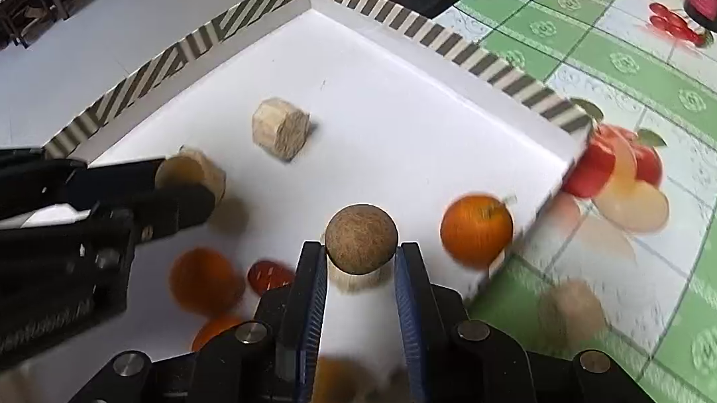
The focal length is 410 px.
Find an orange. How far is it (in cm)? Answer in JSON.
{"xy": [476, 229], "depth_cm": 15.2}
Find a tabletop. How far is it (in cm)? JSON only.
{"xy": [678, 224], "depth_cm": 16.1}
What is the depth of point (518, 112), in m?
0.20
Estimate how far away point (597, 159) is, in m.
0.20
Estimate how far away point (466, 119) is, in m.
0.22
